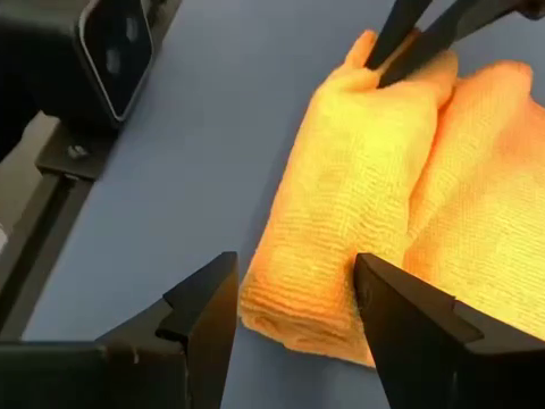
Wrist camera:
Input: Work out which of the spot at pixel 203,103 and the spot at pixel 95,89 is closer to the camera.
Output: The spot at pixel 95,89.
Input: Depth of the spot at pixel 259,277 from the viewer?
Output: 11.1 cm.
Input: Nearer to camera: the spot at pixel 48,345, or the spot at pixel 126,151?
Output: The spot at pixel 48,345.
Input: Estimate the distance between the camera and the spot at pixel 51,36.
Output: 10.1 cm.
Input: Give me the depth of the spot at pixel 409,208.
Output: 14.6 cm.
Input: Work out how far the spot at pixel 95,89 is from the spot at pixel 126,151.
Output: 3.1 cm.
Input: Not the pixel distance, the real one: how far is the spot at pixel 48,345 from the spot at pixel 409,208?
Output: 13.5 cm.
